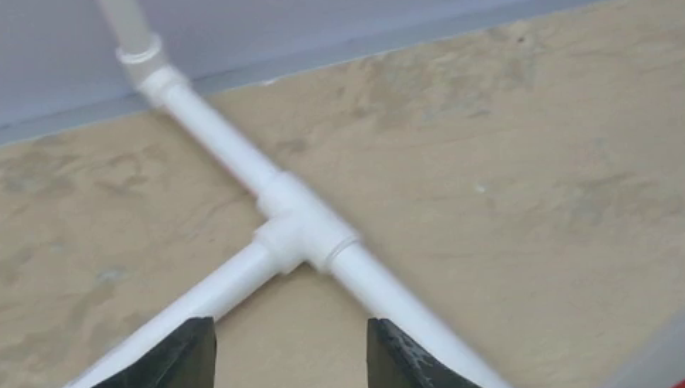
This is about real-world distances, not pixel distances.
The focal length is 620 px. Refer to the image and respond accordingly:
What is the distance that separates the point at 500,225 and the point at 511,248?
0.059 ft

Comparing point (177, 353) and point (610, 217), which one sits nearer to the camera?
point (177, 353)

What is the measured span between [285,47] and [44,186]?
21.8 cm

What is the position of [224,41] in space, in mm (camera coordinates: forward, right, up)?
(490, -95, 120)

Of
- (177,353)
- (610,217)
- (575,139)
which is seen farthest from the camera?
(575,139)

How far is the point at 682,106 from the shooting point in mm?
451

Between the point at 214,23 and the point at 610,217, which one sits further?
the point at 214,23

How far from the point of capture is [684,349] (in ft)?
0.507

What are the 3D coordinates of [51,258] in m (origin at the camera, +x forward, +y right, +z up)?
(0.412, -0.203, -0.045)

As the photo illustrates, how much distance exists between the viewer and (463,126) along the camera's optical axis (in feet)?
1.489

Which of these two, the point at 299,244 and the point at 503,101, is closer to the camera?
the point at 299,244

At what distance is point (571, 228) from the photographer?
0.402m

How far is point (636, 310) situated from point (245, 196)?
25.7 centimetres

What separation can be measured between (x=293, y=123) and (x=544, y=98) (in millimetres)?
184

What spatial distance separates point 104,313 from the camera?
386mm

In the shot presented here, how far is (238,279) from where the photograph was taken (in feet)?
1.190

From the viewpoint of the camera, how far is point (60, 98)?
1.612ft

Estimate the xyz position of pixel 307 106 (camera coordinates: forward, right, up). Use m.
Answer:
(0.473, -0.027, 0.066)

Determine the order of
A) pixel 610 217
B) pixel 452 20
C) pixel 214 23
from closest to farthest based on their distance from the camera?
pixel 610 217 → pixel 214 23 → pixel 452 20

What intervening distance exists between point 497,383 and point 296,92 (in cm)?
26.5

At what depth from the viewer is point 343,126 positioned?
1.509 feet

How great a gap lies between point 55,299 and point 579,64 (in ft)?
1.354

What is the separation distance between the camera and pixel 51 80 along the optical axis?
18.85 inches
